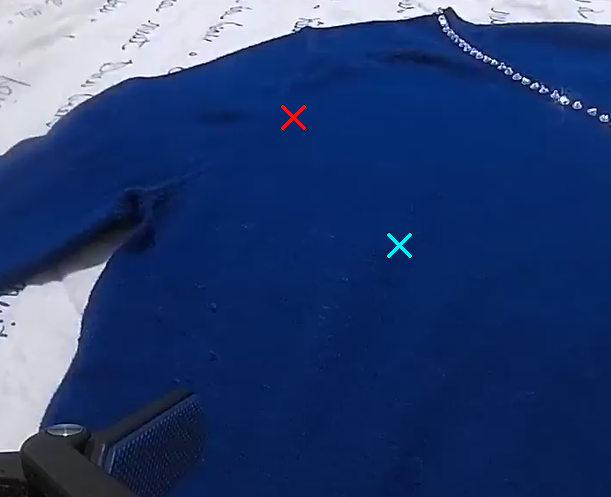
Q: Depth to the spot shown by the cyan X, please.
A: Roughly 9.3 inches.
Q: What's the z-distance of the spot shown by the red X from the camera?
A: Close to 12.7 inches.
